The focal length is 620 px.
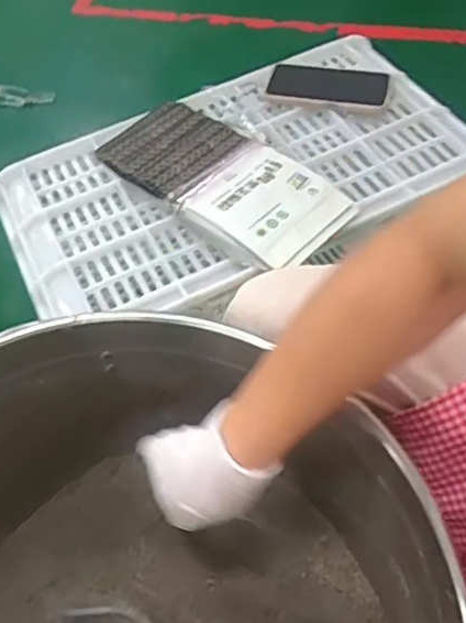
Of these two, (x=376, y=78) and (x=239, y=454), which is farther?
(x=376, y=78)

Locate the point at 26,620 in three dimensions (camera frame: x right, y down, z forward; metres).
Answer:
(-0.244, 0.364, 0.718)

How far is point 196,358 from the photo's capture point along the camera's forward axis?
1.907 ft

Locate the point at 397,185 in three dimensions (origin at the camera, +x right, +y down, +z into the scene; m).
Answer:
(0.197, -0.151, 0.743)

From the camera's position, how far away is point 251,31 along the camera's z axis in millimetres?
1731

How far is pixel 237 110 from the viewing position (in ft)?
2.838

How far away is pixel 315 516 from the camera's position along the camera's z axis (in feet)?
2.324

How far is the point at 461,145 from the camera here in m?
0.790

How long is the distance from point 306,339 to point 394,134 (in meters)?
0.507

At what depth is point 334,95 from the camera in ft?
2.790

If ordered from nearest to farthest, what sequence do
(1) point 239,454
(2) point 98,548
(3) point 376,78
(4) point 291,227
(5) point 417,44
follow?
(1) point 239,454 < (4) point 291,227 < (2) point 98,548 < (3) point 376,78 < (5) point 417,44

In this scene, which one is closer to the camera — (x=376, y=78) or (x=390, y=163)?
(x=390, y=163)

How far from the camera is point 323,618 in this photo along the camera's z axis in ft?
2.177

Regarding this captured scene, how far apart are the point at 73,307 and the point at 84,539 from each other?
30.1 centimetres

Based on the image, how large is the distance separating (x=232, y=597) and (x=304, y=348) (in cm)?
43.6

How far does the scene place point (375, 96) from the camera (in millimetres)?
858

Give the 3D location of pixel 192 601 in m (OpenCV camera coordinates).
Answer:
(-0.046, 0.334, 0.704)

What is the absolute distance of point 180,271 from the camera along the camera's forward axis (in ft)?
2.281

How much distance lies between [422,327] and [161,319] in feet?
0.843

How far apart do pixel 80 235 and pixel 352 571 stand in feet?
1.611

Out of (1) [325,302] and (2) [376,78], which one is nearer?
(1) [325,302]

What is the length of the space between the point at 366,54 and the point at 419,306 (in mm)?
678

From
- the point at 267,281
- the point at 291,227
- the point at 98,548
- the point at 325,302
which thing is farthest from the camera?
the point at 98,548
